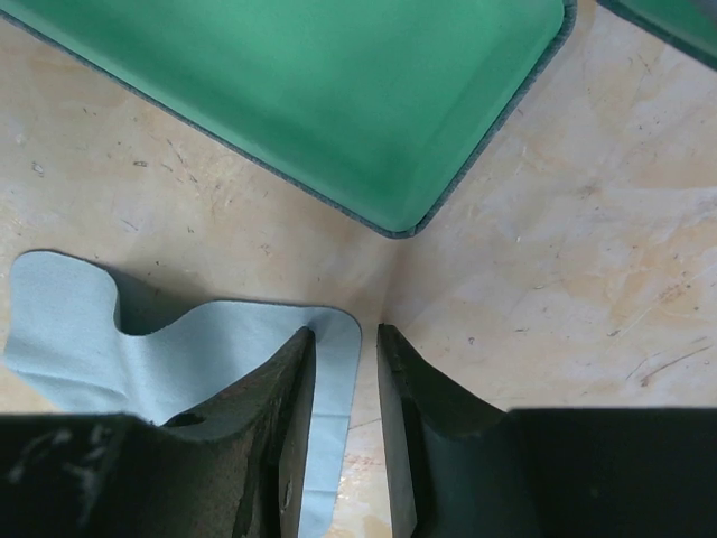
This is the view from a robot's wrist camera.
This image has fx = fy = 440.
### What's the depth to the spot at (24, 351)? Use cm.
15 cm

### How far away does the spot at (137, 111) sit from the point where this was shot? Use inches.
4 in

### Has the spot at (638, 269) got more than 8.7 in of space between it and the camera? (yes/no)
no

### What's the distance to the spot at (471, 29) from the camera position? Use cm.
10 cm

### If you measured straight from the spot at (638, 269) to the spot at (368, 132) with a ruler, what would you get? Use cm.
10 cm

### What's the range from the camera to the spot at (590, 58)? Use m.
0.11 m

